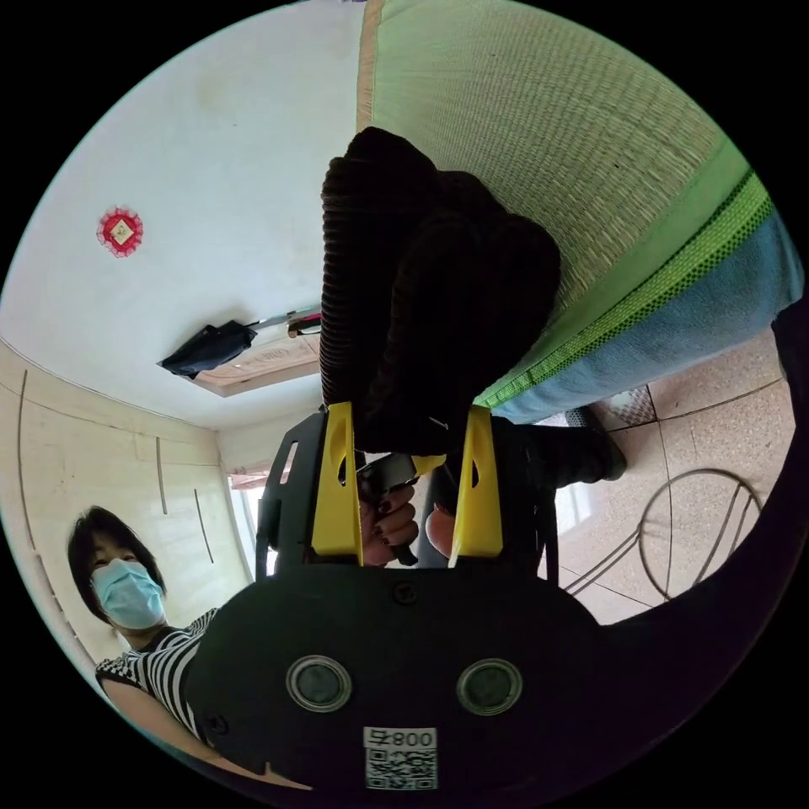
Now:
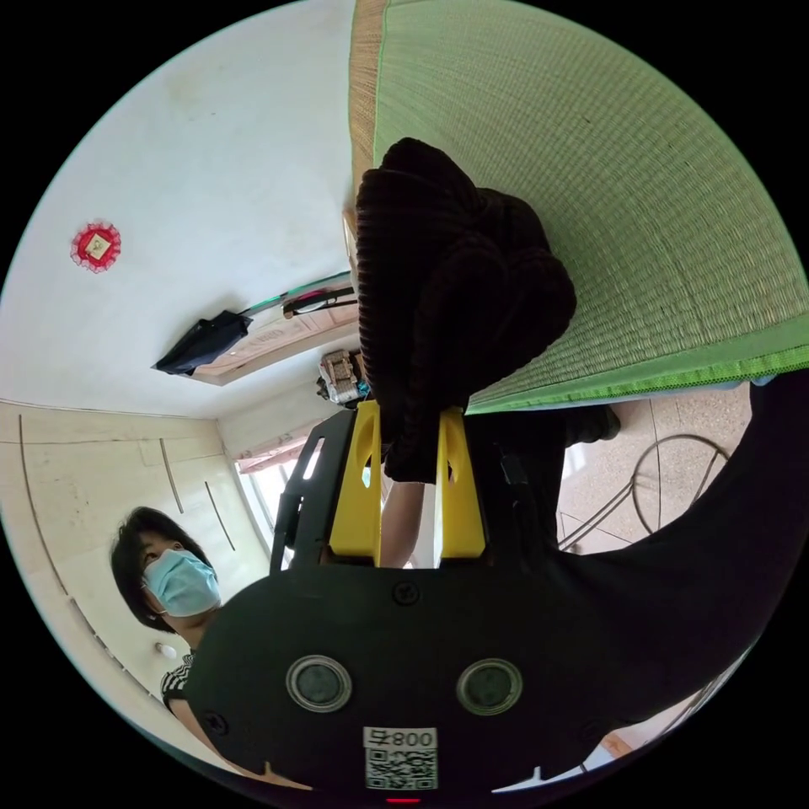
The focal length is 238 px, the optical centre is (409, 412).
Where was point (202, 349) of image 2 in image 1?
[206, 354]
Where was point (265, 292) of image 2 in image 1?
[272, 309]
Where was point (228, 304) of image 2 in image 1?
[236, 315]
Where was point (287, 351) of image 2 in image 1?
[292, 373]
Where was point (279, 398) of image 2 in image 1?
[280, 420]
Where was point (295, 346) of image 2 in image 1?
[300, 369]
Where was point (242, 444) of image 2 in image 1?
[238, 459]
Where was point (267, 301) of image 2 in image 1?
[274, 317]
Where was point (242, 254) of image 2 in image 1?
[252, 264]
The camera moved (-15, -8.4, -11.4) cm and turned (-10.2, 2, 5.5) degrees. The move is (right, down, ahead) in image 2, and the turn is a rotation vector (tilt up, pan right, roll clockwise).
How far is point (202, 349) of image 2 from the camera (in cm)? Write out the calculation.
In image 1: (206, 354)
Lens distortion: too large to triangulate
Depth ≈ 182.8 cm
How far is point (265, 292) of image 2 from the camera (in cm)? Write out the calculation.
In image 1: (272, 309)
Lens distortion: too large to triangulate
Depth ≈ 182.8 cm
